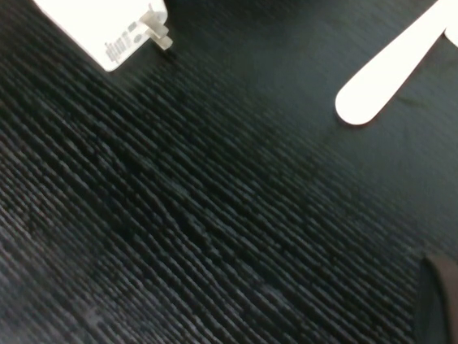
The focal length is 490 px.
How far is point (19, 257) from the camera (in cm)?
24.6
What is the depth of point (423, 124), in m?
0.268
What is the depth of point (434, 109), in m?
0.270
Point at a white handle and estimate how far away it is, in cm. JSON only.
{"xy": [360, 100], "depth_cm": 26.6}
